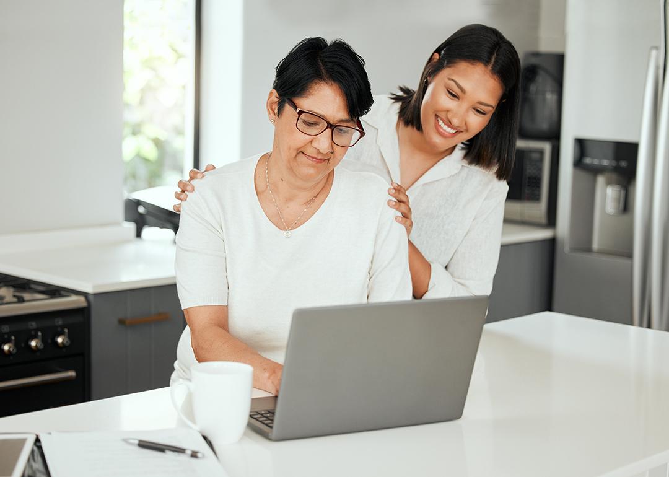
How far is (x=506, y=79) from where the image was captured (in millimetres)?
1960

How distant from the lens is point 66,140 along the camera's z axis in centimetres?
319

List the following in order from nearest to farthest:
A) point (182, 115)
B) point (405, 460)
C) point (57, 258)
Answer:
point (405, 460), point (57, 258), point (182, 115)

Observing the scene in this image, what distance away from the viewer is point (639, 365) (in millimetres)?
1890

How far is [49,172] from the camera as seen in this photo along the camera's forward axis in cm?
316

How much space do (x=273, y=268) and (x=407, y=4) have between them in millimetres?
2434

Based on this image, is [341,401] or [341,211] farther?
[341,211]

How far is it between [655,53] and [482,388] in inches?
87.7

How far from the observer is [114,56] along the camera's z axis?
3.25 m

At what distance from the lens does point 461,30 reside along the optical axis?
1995 mm

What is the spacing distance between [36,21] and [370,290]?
1.87 m

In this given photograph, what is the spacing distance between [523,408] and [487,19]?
2867 millimetres

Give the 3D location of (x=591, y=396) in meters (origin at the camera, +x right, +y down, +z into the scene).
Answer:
(0.49, 0.30, 1.65)

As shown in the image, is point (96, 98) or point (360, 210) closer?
point (360, 210)

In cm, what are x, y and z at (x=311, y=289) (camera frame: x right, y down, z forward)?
(-4, 10, 173)

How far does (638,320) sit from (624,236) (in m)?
0.44

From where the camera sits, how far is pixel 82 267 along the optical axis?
2.82 meters

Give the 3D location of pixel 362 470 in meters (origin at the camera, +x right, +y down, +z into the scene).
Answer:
(0.04, 0.33, 1.24)

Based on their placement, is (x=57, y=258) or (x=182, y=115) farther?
(x=182, y=115)

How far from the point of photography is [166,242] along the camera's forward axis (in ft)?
11.0

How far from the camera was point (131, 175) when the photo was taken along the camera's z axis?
3689 millimetres

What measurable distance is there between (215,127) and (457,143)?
6.48 feet

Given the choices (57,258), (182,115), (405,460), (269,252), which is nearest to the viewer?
(405,460)
